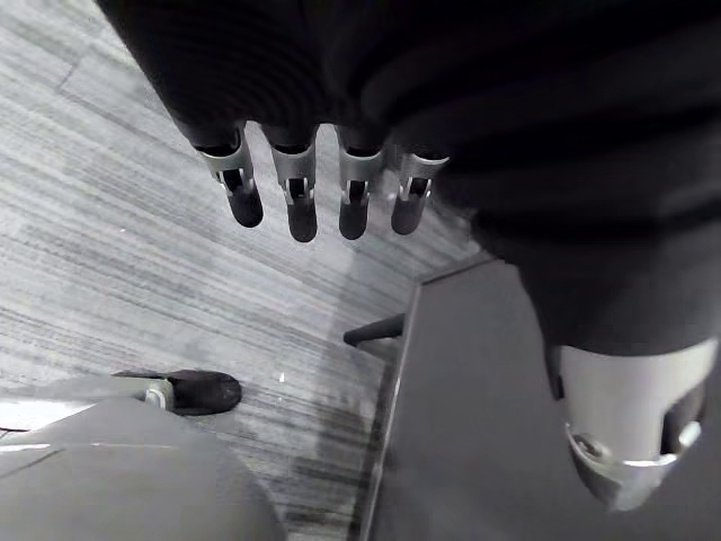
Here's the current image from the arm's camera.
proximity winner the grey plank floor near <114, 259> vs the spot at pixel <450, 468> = spot at pixel <450, 468>
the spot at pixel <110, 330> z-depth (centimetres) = 50
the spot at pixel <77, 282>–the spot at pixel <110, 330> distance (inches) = 3
